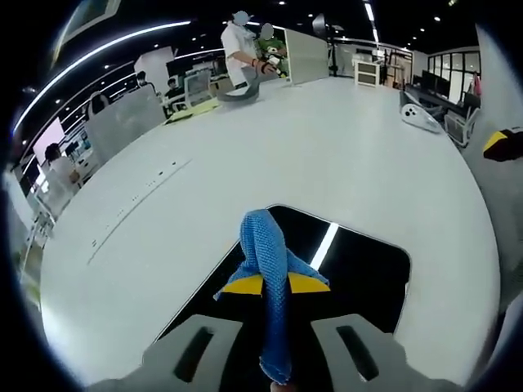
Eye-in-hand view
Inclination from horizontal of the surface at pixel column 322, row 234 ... 0 degrees
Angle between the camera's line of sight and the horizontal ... 43 degrees
